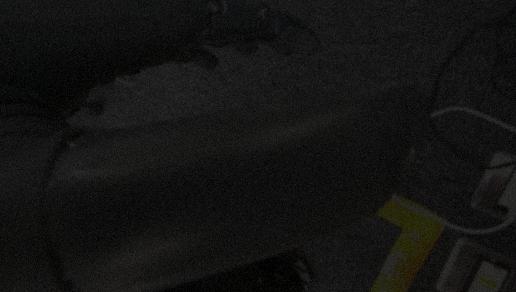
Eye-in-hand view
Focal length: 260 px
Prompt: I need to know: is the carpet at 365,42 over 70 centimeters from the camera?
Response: no

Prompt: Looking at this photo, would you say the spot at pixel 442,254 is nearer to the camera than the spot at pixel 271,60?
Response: yes

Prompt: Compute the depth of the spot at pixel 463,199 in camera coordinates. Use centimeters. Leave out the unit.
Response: 36.3

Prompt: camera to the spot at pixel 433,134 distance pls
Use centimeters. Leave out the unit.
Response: 37.7

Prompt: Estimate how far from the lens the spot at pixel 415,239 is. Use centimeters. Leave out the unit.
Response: 38.6

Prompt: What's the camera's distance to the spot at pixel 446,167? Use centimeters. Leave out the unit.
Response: 37.1

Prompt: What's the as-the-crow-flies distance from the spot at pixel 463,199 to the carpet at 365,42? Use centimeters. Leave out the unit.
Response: 26.7

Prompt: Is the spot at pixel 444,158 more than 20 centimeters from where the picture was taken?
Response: yes

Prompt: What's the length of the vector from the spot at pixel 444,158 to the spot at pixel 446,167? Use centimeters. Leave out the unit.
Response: 1.1

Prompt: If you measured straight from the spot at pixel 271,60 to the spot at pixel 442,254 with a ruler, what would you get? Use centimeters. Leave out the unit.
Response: 40.5

